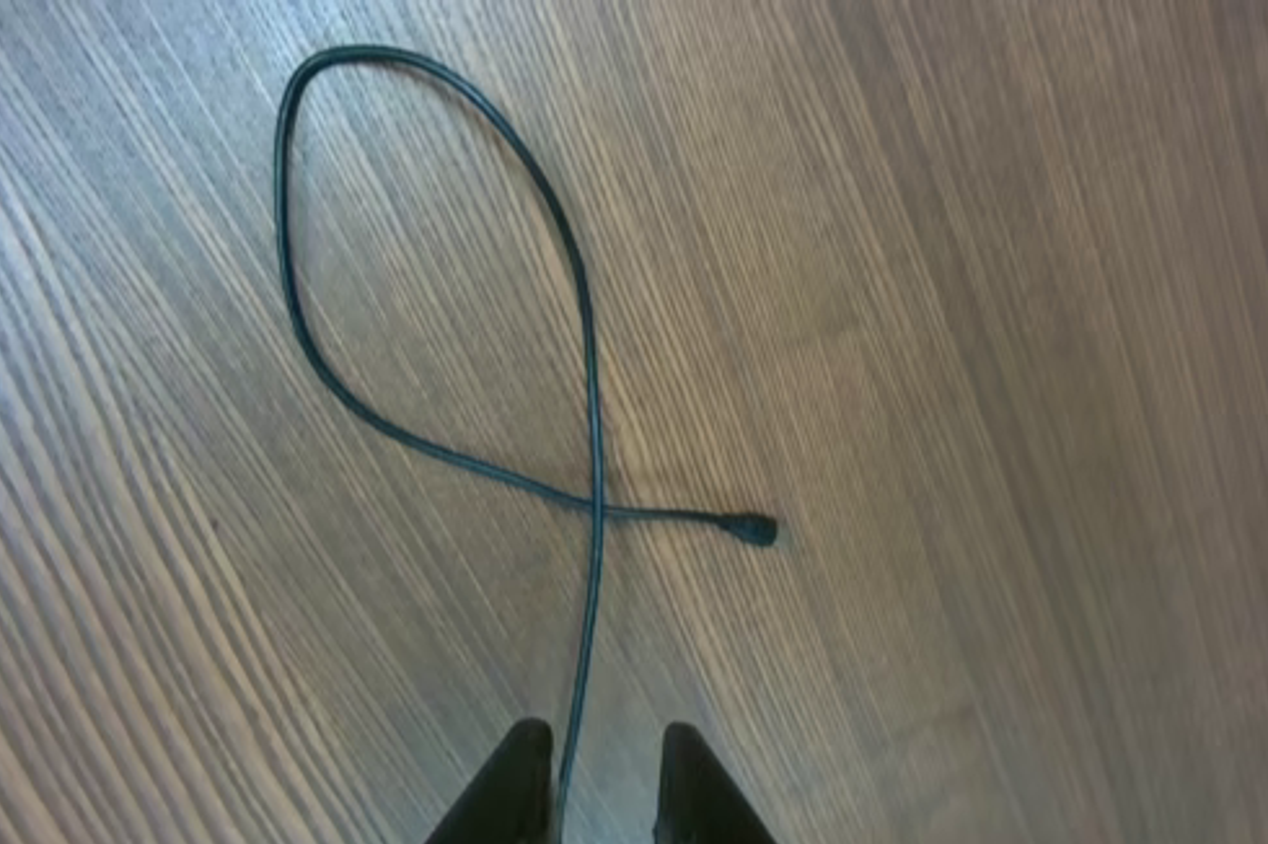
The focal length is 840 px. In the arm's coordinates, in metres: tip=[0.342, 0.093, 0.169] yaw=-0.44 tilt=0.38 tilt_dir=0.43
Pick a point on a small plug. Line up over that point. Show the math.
Small plug: at (756, 529)
Spot straight below the gripper: (467, 480)
Gap right in the image ≈ 0.101 m
Gap up in the image ≈ -0.020 m
Image right, in the arm's axes = (cos(yaw), sin(yaw)) = (cos(-0.44), sin(-0.44)) = (0.905, -0.426)
Image up, in the arm's axes = (-sin(yaw), cos(yaw)) = (0.426, 0.905)
Move = gap right × image right + gap up × image up = 0.101 × (0.905, -0.426) + (-0.020) × (0.426, 0.905) = (0.083, -0.061) m
Target = tip + move = (0.342, 0.093) + (0.083, -0.061) = (0.425, 0.032) m
Distance to move = √(0.083² + (-0.061)²) = 0.103 m
Lined up before the move (within 0.02 m)? 0.103 ≥ 0.02, so no
